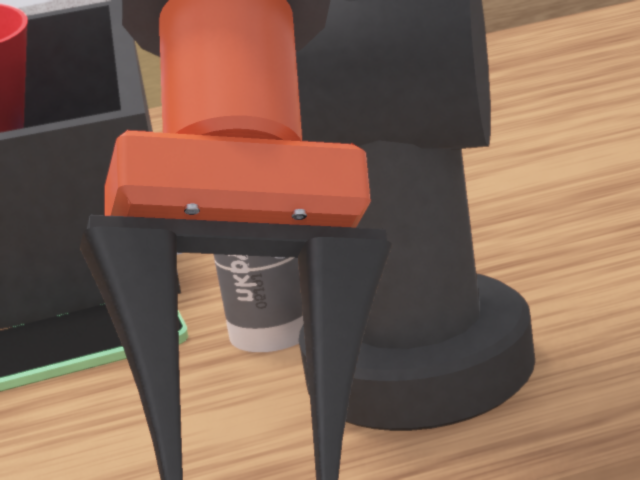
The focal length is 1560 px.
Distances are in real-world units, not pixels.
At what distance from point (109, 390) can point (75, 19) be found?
0.41m

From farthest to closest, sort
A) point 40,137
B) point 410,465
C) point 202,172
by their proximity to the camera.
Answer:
point 40,137 → point 410,465 → point 202,172

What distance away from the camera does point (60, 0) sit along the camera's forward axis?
549.4cm

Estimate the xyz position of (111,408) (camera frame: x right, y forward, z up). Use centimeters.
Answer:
(-11.3, 84.9, -9.2)

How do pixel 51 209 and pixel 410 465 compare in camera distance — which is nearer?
pixel 410 465

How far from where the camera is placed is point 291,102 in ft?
1.66

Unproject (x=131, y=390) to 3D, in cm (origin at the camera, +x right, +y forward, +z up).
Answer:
(-10.4, 86.5, -8.3)

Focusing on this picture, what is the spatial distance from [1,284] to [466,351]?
32.3 centimetres

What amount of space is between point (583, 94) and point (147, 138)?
0.77m

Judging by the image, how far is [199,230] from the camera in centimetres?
48.6

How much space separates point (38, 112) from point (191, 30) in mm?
727

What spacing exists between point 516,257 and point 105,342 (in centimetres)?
25.3

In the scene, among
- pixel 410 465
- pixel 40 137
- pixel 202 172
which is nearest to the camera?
pixel 202 172

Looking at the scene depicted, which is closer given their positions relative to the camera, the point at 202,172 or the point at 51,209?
the point at 202,172

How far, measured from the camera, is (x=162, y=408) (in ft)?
1.50

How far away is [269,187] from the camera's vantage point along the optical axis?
1.591ft

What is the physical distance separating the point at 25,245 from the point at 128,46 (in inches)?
7.46

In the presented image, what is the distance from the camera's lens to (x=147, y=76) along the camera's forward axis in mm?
3422

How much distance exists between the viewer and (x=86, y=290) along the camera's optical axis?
3.162 feet

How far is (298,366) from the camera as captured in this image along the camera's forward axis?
2.828 ft

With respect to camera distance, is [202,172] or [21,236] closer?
[202,172]

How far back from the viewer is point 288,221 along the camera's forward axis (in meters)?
0.49

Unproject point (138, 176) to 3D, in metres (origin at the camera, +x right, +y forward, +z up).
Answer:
(-0.055, 0.476, 0.019)
